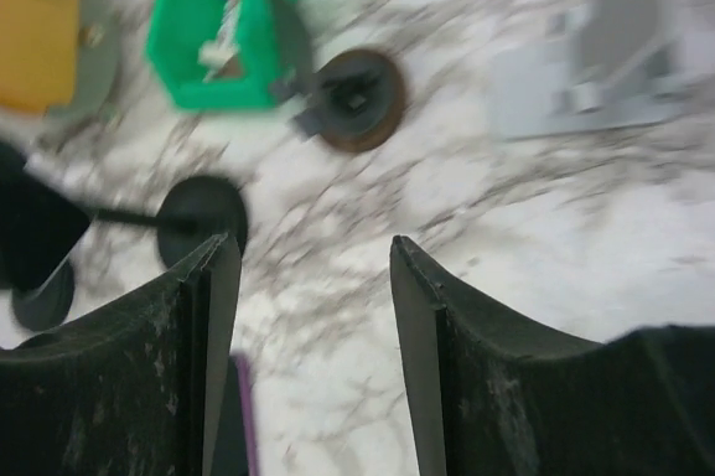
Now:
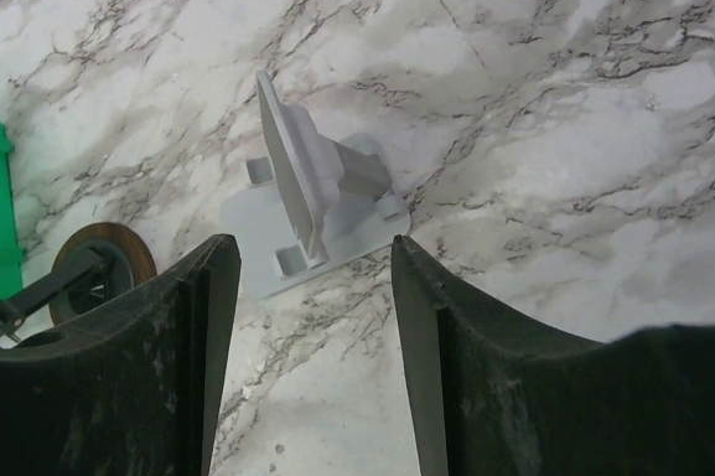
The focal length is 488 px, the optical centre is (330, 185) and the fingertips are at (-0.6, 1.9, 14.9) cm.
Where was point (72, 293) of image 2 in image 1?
[333, 95]
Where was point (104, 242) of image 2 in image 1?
[373, 62]
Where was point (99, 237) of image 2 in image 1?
[370, 57]
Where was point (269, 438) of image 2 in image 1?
[467, 251]
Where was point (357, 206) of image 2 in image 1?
[632, 79]
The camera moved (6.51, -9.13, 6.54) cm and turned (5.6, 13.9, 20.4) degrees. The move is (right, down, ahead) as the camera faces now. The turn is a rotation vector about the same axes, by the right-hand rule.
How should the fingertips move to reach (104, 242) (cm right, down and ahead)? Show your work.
In image 1: (373, 62)
Lens distortion: small
Corrected for the turn = (373, 62) rotated by (-5.6, -13.9, -20.4) degrees = (219, 123)
Parallax in y = 123 − 242 = -119 px
Pixels from centre = 123 − 185 = -62 px
Depth = (focal length × move down − pixels from centre × move ahead) ÷ parallax = (488 × (-9.13) − (-62) × 6.54) ÷ (-119) = (-4455.44 − (-405.48)) ÷ (-119) = -4049.96 ÷ (-119) = 34.0 cm
Right of the camera ≈ -16.0 cm
Down from the camera ≈ 4.0 cm
From the fingertips = (right, down, depth) − fingertips = (-16.0, 4.0, 34.0) − (-0.6, 1.9, 14.9) = (-15.4, 2.1, 19.1) cm
Would the fingertips close on that exact spot? no
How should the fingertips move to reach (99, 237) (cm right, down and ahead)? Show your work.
In image 1: (370, 57)
Lens distortion: small
Corrected for the turn = (370, 57) rotated by (-5.6, -13.9, -20.4) degrees = (215, 119)
Parallax in y = 119 − 237 = -118 px
Pixels from centre = 119 − 185 = -66 px
Depth = (focal length × move down − pixels from centre × move ahead) ÷ parallax = (488 × (-9.13) − (-66) × 6.54) ÷ (-118) = (-4455.44 − (-431.64)) ÷ (-118) = -4023.8 ÷ (-118) = 34.1 cm
Right of the camera ≈ -16.4 cm
Down from the camera ≈ 3.6 cm
From the fingertips = (right, down, depth) − fingertips = (-16.4, 3.6, 34.1) − (-0.6, 1.9, 14.9) = (-15.8, 1.7, 19.2) cm
Would the fingertips close on that exact spot? no
